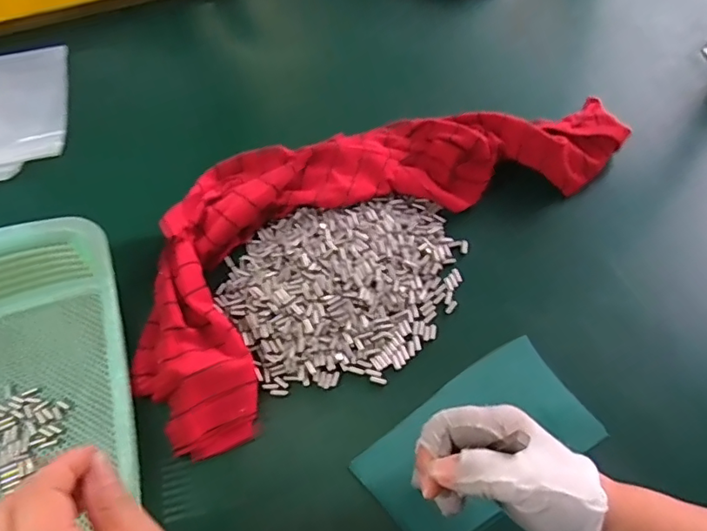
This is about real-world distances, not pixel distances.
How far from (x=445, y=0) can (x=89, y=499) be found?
0.66m

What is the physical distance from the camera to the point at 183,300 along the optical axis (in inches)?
18.43

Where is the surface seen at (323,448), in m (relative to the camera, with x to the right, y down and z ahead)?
(-0.024, 0.147, 0.428)

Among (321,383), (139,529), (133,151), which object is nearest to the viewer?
(139,529)

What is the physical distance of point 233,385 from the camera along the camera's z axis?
17.16 inches

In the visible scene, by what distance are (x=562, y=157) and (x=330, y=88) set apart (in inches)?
14.41

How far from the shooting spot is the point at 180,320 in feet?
1.50

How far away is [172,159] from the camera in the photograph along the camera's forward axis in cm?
69.9

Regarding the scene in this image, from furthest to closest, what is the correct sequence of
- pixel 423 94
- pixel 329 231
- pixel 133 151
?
pixel 423 94 → pixel 133 151 → pixel 329 231

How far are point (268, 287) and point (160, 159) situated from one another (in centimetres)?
30.8

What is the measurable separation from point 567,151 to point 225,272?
0.34m

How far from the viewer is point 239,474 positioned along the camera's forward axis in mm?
421

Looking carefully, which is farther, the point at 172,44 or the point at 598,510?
the point at 172,44

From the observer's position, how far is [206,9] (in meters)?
0.70

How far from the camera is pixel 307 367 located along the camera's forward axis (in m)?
0.46

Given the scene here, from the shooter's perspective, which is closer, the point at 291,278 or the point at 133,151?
the point at 291,278

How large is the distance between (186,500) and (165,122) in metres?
0.47

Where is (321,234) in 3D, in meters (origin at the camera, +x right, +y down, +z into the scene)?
(-0.030, -0.029, 0.499)

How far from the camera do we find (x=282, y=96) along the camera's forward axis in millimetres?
756

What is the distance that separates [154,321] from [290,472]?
179 millimetres

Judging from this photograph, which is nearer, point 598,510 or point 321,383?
point 598,510

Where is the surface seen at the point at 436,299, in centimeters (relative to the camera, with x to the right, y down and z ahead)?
(7.4, 3.0, 48.1)

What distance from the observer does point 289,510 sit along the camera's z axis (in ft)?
1.35
